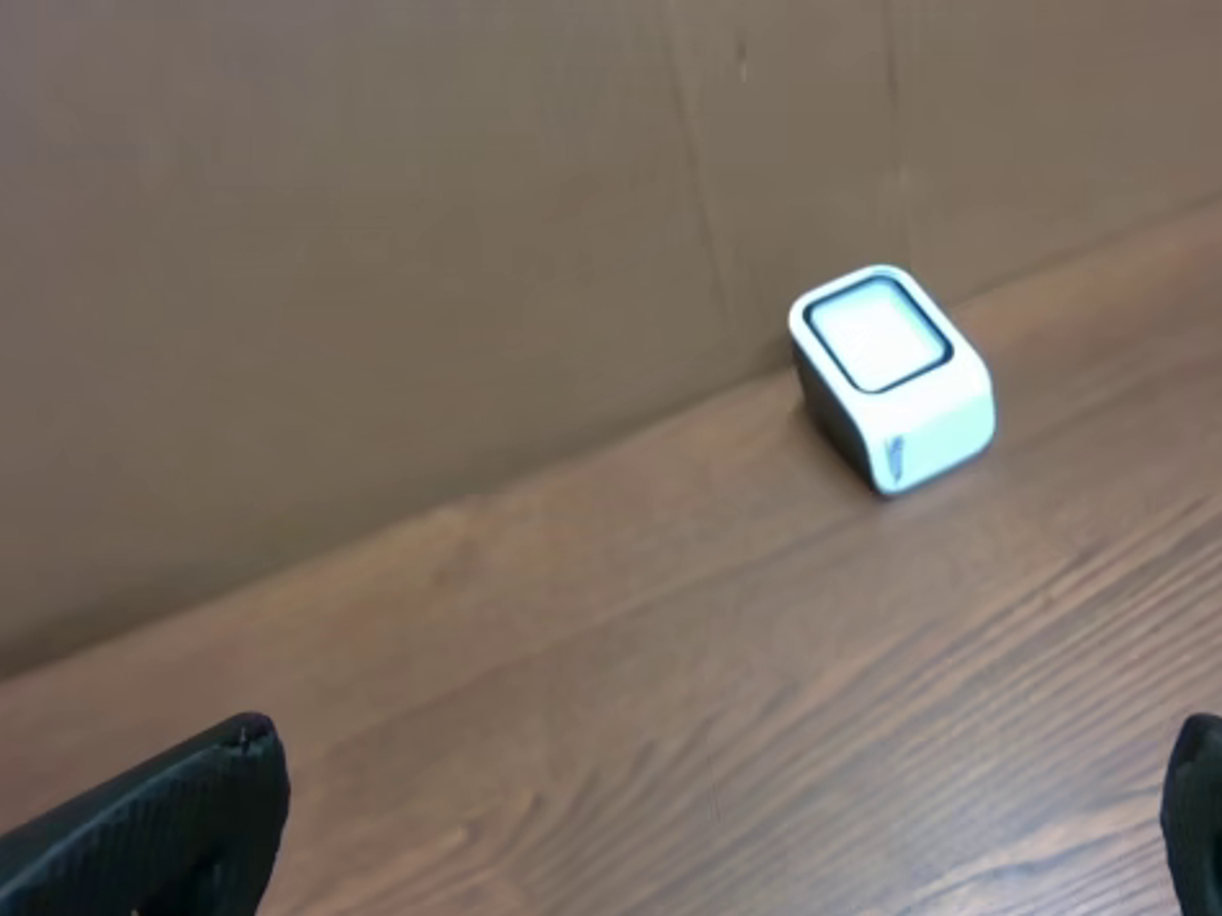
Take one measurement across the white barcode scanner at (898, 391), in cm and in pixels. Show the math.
Real size ≈ 14.0 cm
Endpoints: (842, 279), (939, 472)
Size in the image = √((939 − 842)² + (472 − 279)²) = 216 px
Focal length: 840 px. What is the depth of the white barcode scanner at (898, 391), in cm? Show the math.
Depth = focal length × real size / size in the image = 840 × 14.0 / 216 = 54.4 cm
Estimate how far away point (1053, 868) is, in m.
0.352
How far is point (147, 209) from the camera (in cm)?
46.6
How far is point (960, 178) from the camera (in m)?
0.604
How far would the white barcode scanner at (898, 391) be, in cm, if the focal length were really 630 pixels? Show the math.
Depth = focal length × real size / size in the image = 630 × 14.0 / 216 = 40.8 cm
